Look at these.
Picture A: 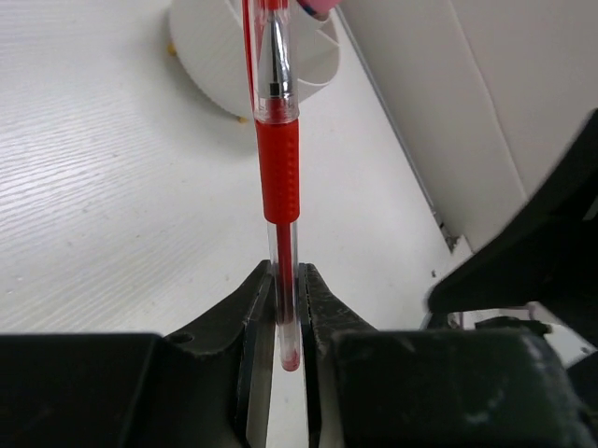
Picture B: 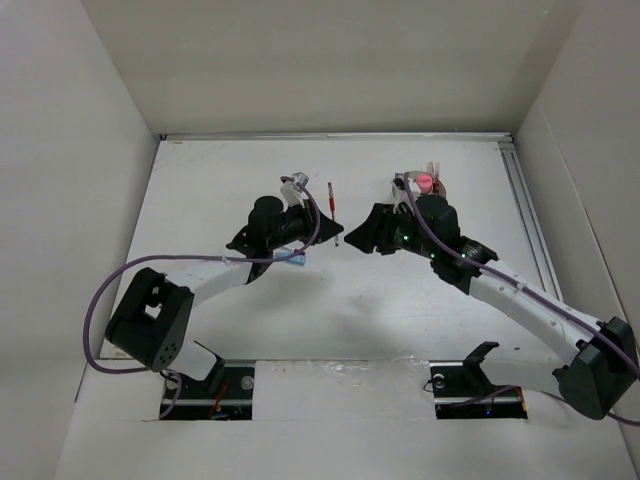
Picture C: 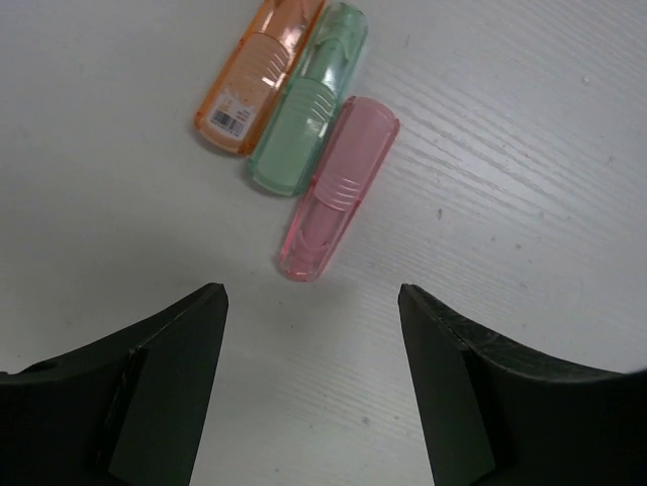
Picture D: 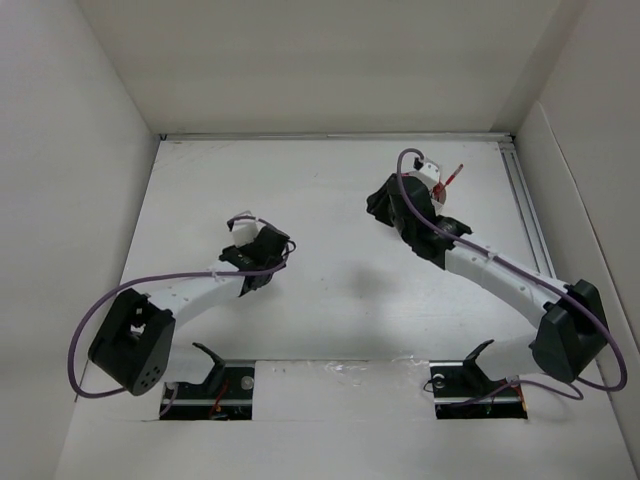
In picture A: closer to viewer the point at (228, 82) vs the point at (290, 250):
point at (290, 250)
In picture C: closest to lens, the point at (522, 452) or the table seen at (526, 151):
point at (522, 452)
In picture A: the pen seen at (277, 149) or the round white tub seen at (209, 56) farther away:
round white tub
